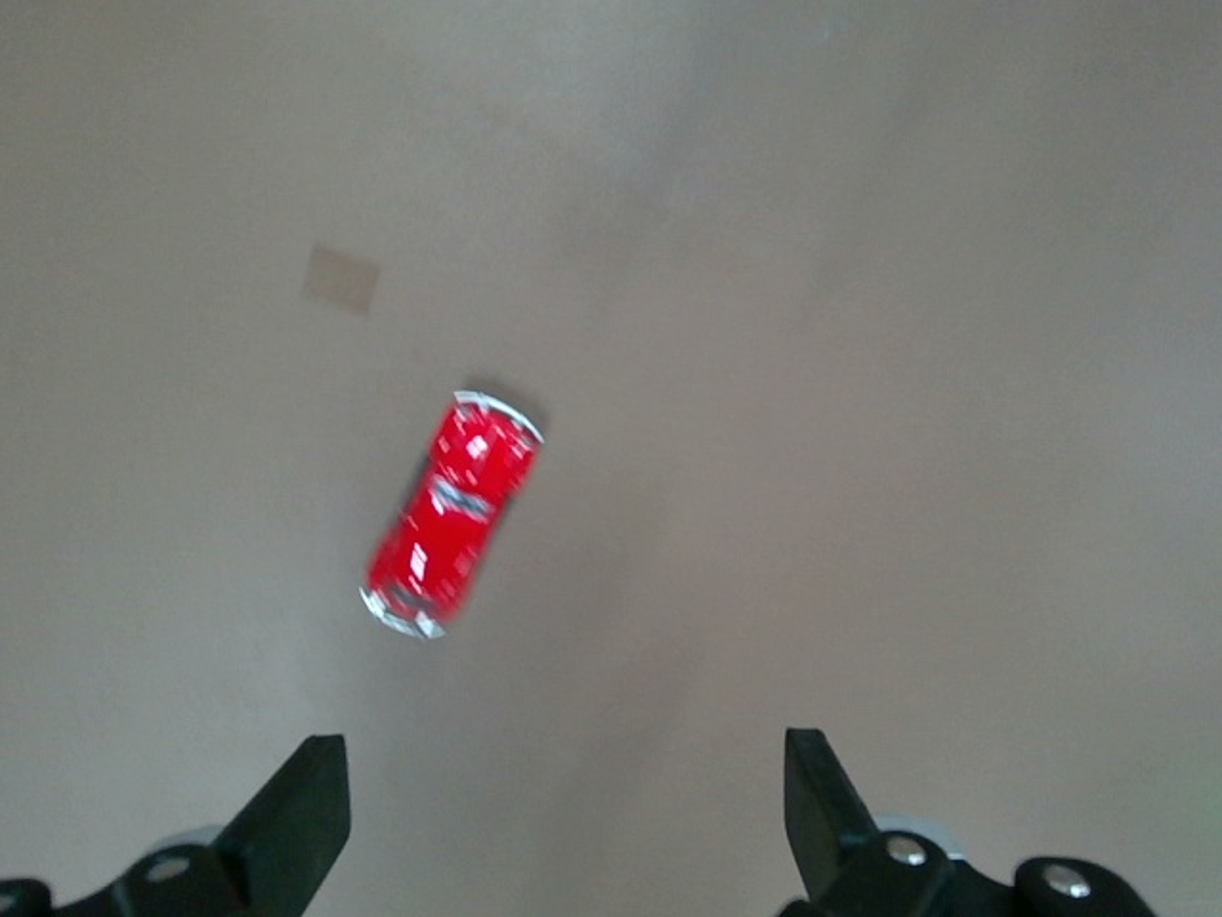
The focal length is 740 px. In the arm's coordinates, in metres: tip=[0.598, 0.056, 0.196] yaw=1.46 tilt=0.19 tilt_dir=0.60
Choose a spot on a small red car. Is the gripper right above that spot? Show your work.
Small red car: at (485, 444)
Spot straight below the gripper: (544, 503)
Error right in the image ≈ -0.026 m
Error up in the image ≈ 0.033 m
Image right, in the arm's axes = (cos(yaw), sin(yaw)) = (cos(1.46), sin(1.46)) = (0.111, 0.994)
Image up, in the arm's axes = (-sin(yaw), cos(yaw)) = (-0.994, 0.111)
Move = error right × image right + error up × image up = -0.026 × (0.111, 0.994) + 0.033 × (-0.994, 0.111) = (-0.036, -0.022) m
Target = tip + move = (0.598, 0.056) + (-0.036, -0.022) = (0.562, 0.034) m
Length of the move = √((-0.036)² + (-0.022)²) = 0.042 m
Lined up (within 0.02 m)? 0.042 ≥ 0.02, so no
